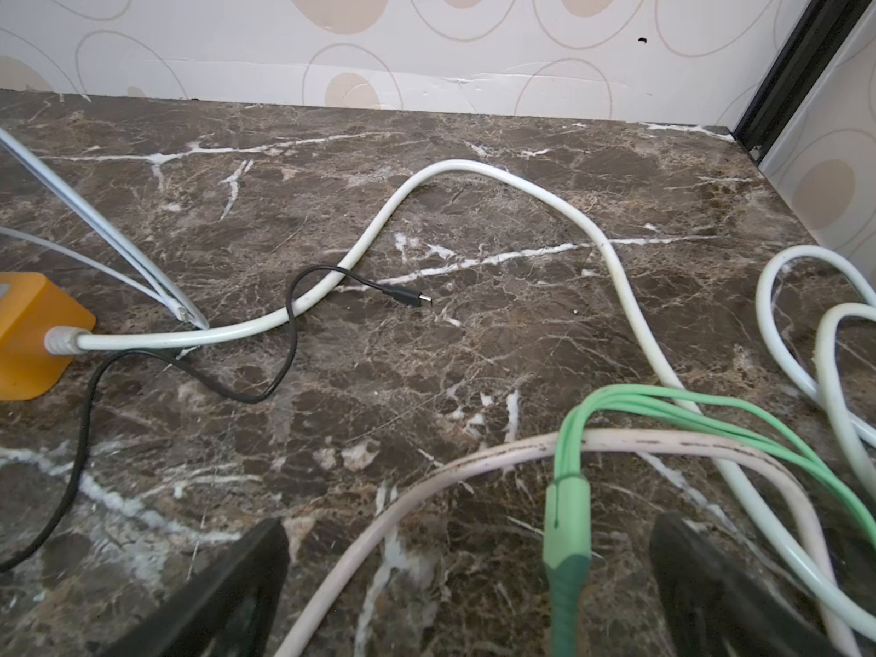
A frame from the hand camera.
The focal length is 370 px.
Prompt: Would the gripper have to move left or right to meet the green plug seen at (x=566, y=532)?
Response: Right

